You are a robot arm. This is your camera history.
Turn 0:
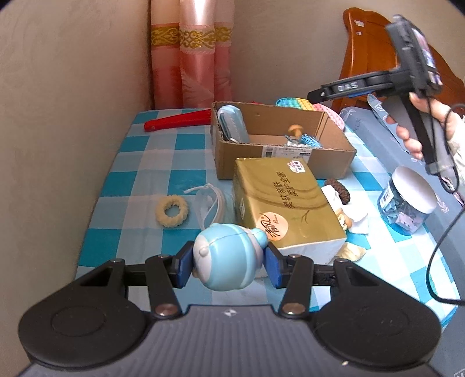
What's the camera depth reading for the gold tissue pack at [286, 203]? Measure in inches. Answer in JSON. {"value_in": 8.5}
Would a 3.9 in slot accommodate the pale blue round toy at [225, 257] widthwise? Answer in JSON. {"value": true}
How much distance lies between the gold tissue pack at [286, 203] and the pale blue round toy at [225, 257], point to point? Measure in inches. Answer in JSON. {"value_in": 4.7}
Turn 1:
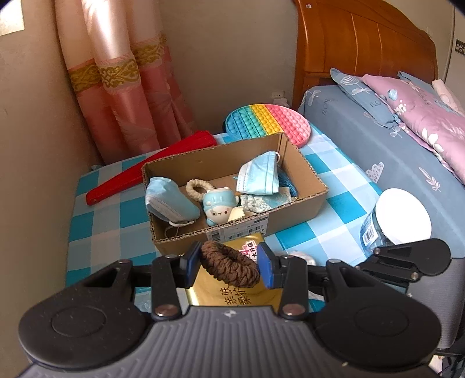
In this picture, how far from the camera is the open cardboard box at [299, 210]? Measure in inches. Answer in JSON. {"value_in": 10.7}
